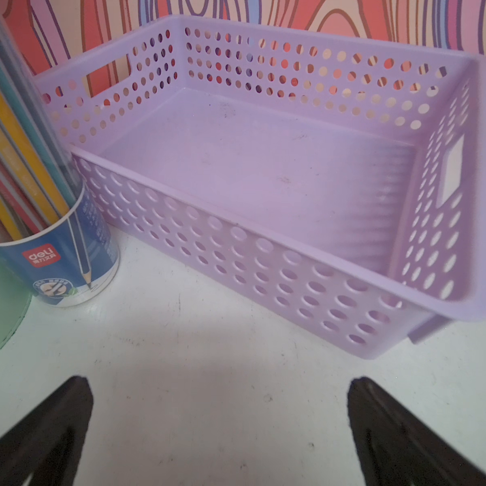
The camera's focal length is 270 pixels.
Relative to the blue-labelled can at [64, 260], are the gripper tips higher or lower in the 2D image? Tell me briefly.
The gripper tips are lower in the 2D image.

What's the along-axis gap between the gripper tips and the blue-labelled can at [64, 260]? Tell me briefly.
Approx. 77 mm.

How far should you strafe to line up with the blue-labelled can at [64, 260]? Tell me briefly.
92 mm left, approximately.

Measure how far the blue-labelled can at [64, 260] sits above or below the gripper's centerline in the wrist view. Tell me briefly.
Go 4 mm up.

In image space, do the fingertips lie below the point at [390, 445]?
No.

